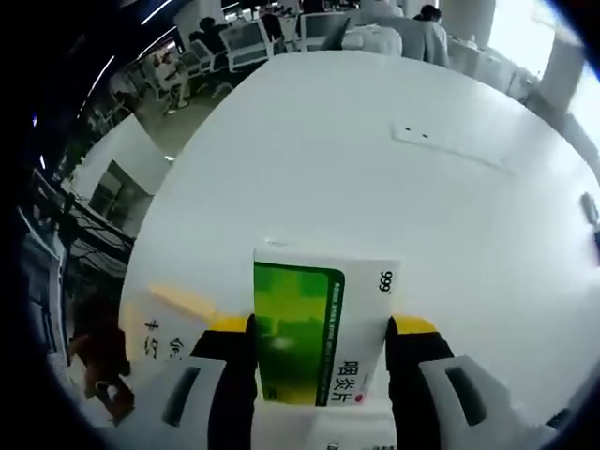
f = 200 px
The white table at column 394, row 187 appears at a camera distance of 254 mm.
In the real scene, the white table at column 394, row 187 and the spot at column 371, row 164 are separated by 50 mm, point to point.
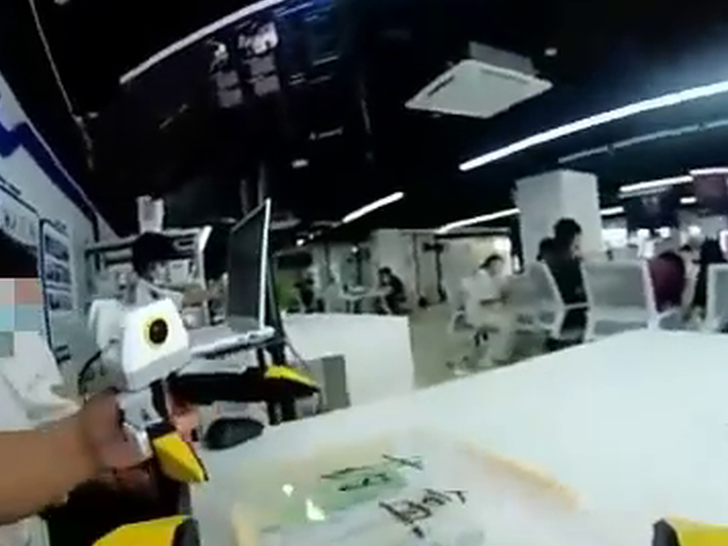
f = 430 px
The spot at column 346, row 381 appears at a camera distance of 2086 mm.
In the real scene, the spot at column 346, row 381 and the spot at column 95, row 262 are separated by 3832 mm, point to point.
